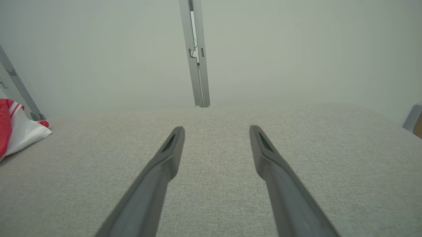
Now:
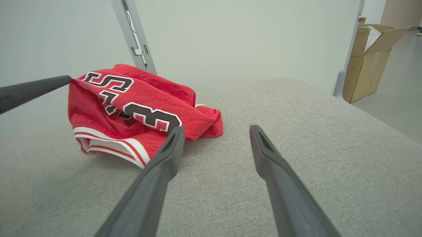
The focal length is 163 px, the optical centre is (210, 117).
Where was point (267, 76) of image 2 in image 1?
[327, 97]
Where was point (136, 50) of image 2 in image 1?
[193, 52]
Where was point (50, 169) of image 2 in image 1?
[103, 165]
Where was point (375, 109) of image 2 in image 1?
out of view
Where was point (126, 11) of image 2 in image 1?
[191, 11]
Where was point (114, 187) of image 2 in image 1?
[166, 207]
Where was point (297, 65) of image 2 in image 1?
[366, 89]
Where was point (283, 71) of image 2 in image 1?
[347, 93]
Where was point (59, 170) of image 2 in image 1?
[111, 168]
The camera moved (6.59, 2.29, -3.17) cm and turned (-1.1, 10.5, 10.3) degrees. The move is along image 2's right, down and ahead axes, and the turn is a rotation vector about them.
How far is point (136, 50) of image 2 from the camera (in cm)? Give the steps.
Match in image 1: (193, 52)
Lens distortion: small
Corrected for the turn = (193, 52) rotated by (1.1, -10.5, -10.3) degrees = (149, 52)
Disparity in x = 149 - 136 = 13 px
Pixels from centre = 149 - 210 = -61 px
Depth = (focal length · move right - pixels from centre · move ahead) / disparity = (163 · 6.59 - (-61) · (-3.17)) / 13 = (1074.17 - 193.37) / 13 = 880.8 / 13 = 67.8 cm
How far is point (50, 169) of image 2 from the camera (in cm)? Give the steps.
Match in image 1: (103, 165)
Lens distortion: too large to triangulate
Depth by eye ≈ 27.9 cm
